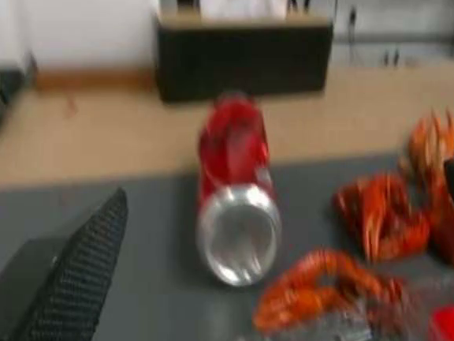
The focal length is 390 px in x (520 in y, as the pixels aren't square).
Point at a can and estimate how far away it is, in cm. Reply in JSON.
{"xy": [240, 230], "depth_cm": 23.3}
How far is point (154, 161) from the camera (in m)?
0.38
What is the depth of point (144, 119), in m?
0.45
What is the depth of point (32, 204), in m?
0.31
